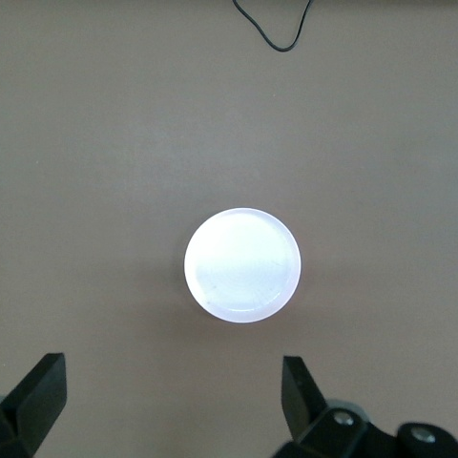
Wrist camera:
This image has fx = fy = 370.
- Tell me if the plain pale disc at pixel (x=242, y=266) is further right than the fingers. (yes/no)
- yes
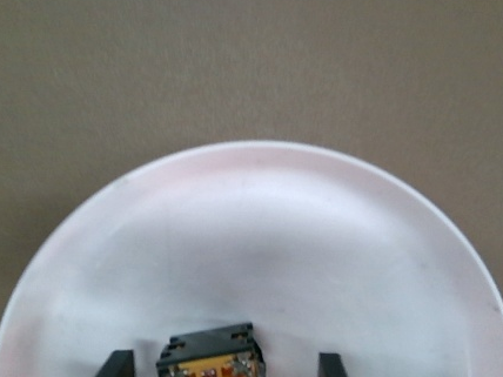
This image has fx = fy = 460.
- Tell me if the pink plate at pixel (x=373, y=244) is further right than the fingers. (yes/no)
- yes
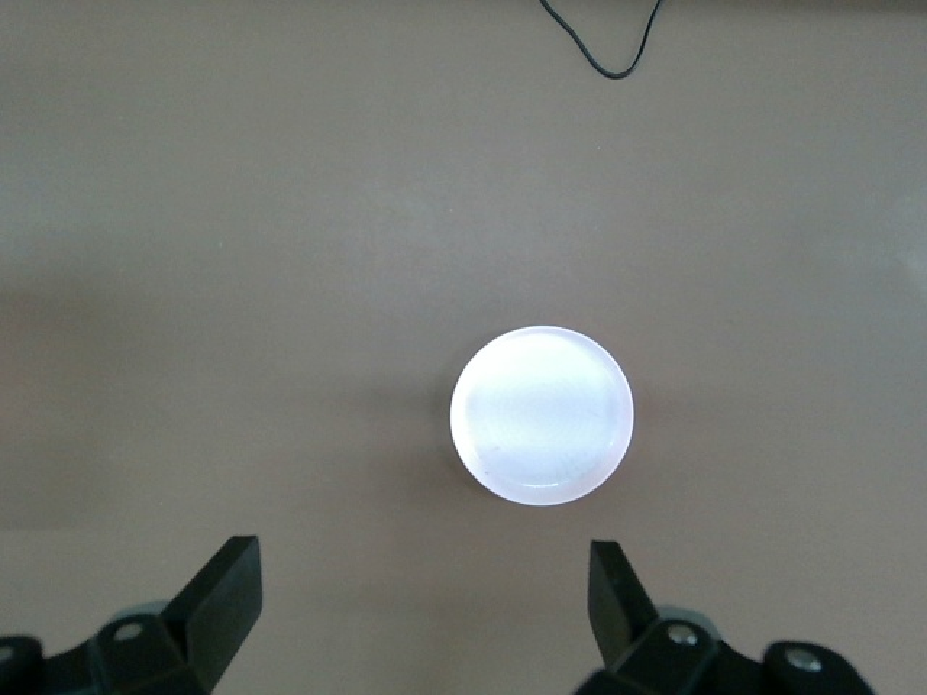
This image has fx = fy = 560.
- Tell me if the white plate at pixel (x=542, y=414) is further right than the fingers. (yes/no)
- yes
